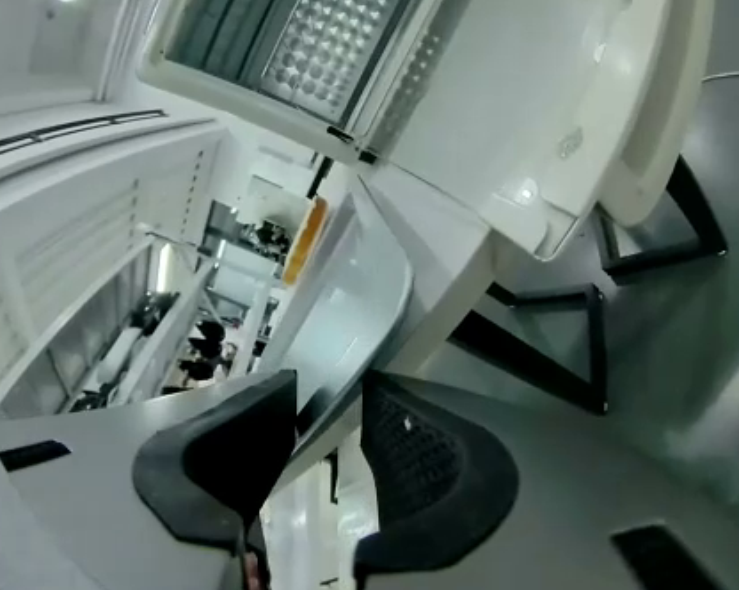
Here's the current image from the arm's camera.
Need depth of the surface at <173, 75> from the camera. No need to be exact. 15 centimetres.
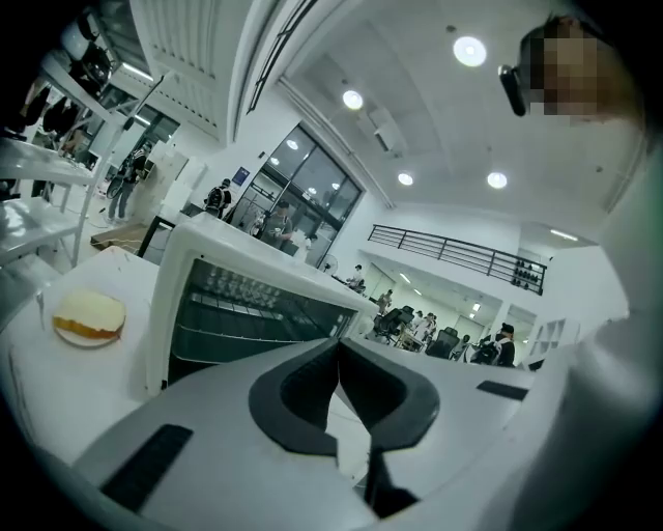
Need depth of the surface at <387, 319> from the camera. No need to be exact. 295 centimetres.
